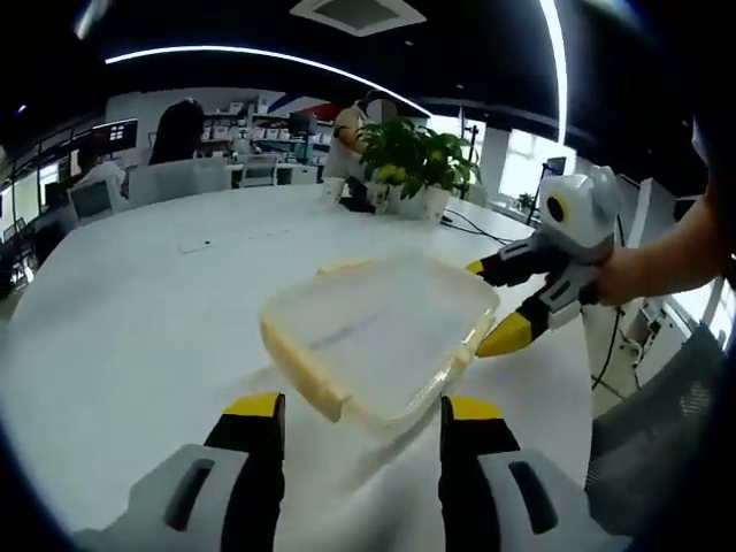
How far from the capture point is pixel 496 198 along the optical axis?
4.770 meters

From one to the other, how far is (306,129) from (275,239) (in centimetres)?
454.2

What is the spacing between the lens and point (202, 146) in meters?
3.513

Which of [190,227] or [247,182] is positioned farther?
[247,182]

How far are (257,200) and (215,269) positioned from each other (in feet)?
1.572

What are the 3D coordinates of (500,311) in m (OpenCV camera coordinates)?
(0.198, 0.037, 0.311)

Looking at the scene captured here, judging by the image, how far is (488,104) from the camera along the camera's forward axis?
12.740 feet

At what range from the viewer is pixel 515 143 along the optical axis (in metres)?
4.117

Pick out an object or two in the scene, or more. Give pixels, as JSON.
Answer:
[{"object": "clear container", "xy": [380, 327]}, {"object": "white office table", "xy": [137, 298]}]

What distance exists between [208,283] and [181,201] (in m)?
0.650

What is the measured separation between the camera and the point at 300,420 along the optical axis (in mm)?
142

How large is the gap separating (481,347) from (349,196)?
0.806 metres

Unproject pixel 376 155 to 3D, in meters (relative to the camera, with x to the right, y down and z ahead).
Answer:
(0.038, -0.389, 0.656)

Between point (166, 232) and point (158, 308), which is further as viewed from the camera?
point (166, 232)

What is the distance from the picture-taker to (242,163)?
8.428 feet

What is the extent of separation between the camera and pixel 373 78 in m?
3.998

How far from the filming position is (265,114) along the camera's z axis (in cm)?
397.7
